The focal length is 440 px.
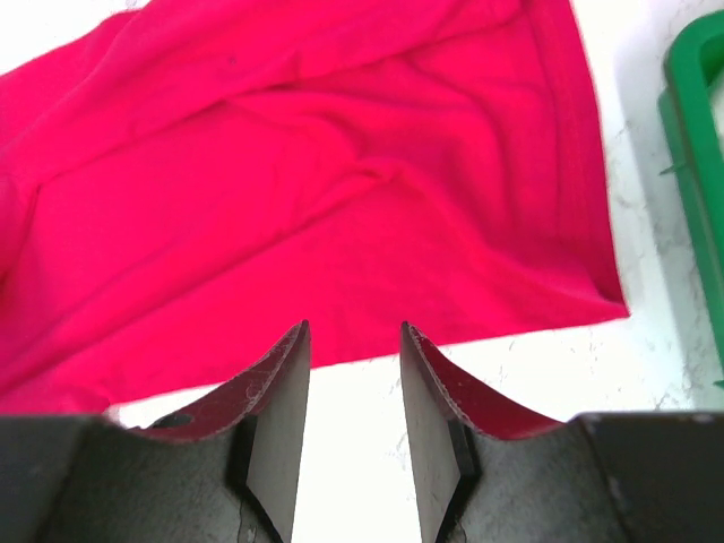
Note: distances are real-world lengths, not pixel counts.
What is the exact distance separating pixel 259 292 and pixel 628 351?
0.251m

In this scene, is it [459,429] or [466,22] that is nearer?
[459,429]

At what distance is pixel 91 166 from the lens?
0.370 m

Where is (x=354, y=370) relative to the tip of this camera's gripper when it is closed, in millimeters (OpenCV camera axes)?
(-2, 49, 167)

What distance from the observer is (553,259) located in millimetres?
274

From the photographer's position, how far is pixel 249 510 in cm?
6.8

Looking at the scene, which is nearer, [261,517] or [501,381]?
[261,517]

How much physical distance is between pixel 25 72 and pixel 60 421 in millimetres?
485

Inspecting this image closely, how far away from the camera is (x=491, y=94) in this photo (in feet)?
0.939

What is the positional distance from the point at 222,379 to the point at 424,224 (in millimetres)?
195

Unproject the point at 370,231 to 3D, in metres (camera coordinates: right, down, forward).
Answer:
(0.007, -0.029, 0.309)

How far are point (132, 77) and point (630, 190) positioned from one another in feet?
1.239

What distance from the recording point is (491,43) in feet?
0.936

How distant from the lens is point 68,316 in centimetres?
37.6

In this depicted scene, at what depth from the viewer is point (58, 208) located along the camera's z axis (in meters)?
0.380

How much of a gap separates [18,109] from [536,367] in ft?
1.571

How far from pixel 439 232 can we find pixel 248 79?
0.182 m

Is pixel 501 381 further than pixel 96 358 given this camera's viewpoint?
No

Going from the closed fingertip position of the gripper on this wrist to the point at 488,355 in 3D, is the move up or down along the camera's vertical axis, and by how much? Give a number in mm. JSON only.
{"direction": "down", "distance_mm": 34}

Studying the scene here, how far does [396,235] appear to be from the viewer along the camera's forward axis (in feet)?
1.001

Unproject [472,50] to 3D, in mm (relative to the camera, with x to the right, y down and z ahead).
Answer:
(74, -146, 288)

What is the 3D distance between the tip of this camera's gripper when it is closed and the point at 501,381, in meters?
0.178

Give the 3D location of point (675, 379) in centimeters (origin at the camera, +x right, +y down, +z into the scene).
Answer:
(19.1, 6.5, 26.4)

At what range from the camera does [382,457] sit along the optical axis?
311mm

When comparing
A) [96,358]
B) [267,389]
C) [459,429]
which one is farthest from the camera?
[96,358]

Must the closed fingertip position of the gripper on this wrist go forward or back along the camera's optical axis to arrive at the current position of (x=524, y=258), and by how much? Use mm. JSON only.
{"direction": "forward", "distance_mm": 131}

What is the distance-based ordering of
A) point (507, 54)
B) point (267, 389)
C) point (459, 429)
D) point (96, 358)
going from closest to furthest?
point (459, 429) < point (267, 389) < point (507, 54) < point (96, 358)
